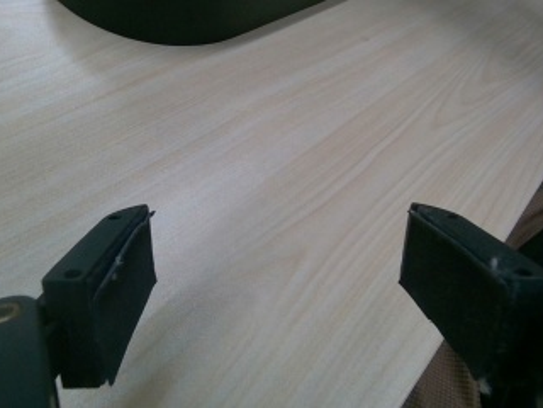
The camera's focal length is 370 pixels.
please estimate depth for the spot at pixel <372, 162>
Maybe 21.1cm.

Range to the spot at pixel <306, 113>?
Its depth is about 21.4cm.

Which would the camera see as farther away: the spot at pixel <531, 379> or the spot at pixel <428, 106>?
Looks like the spot at pixel <428, 106>.

hey which is further back, the spot at pixel <438, 179> or the spot at pixel <326, 264>
It would be the spot at pixel <438, 179>.

How far is the spot at pixel <306, 113> located from the spot at pixel <372, 162>?
My estimate is 4.7cm.

